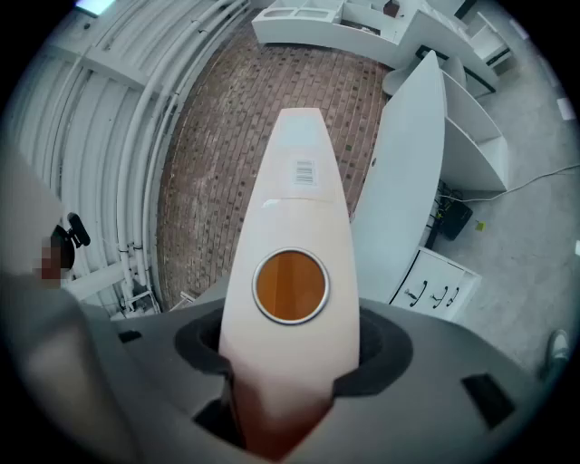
Q: whats closer to the camera the point at (x=377, y=219) or the point at (x=362, y=228)
a. the point at (x=362, y=228)
b. the point at (x=377, y=219)
A: b. the point at (x=377, y=219)
Q: How far back from the lens is the point at (x=177, y=230)?
a. 0.518 metres
b. 2.464 metres
c. 5.375 metres
d. 1.130 metres
A: d. 1.130 metres
Q: Need the farther of the point at (x=405, y=206) and the point at (x=203, y=209) from the camera.
a. the point at (x=203, y=209)
b. the point at (x=405, y=206)
A: a. the point at (x=203, y=209)
Q: 0.52 metres: is the point at (x=253, y=186) farther than that from the camera?
a. No
b. Yes
A: b. Yes
Q: How far apart are the point at (x=405, y=206) and the point at (x=253, y=186) in real space, point to point?
a. 1.867 metres
b. 0.909 metres
c. 3.835 metres
A: b. 0.909 metres
Q: Estimate the distance between the camera and the point at (x=406, y=223).
a. 0.370 metres
b. 0.092 metres
c. 0.185 metres
A: a. 0.370 metres
Q: Tell me how far it is between the point at (x=377, y=219) and the point at (x=362, y=228).
a. 0.129 metres
b. 0.013 metres
c. 0.060 metres
d. 0.028 metres
A: a. 0.129 metres
